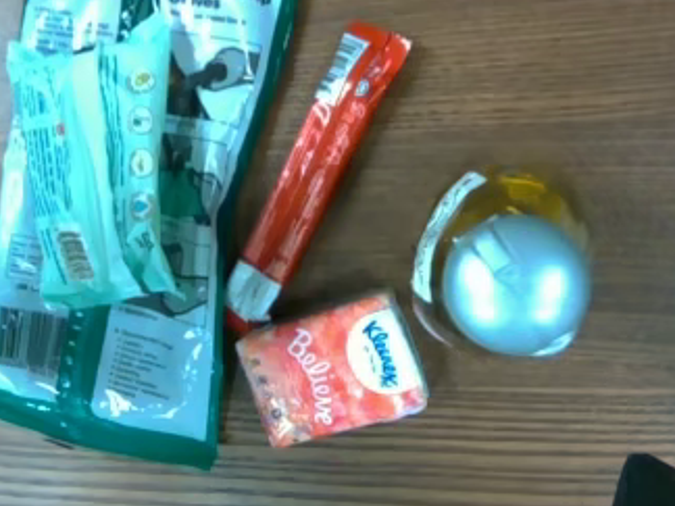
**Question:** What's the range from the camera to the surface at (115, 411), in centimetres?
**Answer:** It's roughly 33.3 centimetres from the lens.

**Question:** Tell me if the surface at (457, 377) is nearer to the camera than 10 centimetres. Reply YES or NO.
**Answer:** NO.

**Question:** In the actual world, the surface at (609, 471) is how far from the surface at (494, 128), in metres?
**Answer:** Looks like 0.162 metres.

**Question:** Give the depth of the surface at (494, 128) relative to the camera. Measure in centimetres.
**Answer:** 30.6 centimetres.

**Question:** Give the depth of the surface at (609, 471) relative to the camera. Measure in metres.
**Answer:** Looks like 0.313 metres.

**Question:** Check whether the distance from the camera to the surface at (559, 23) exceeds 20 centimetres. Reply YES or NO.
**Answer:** YES.

